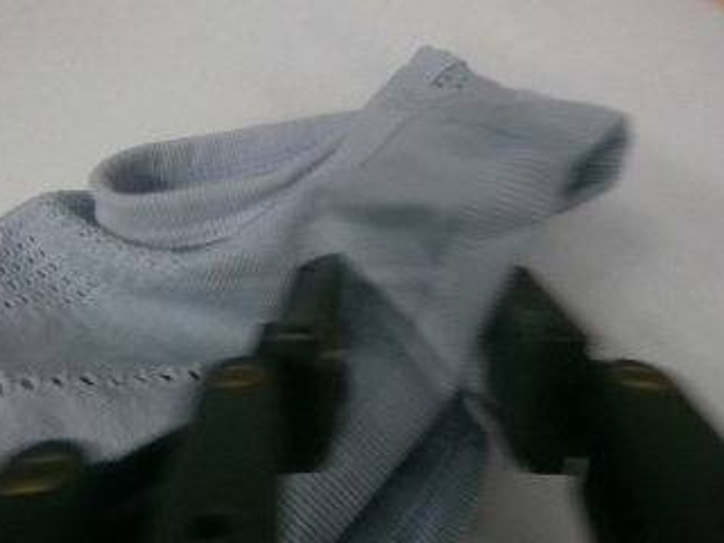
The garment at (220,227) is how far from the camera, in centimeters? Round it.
12 cm.
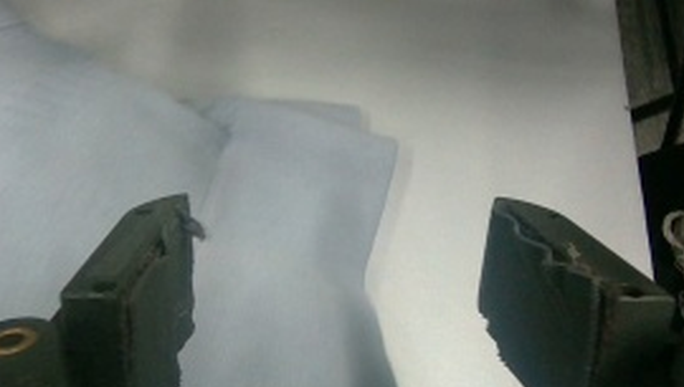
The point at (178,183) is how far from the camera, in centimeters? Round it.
18 cm.
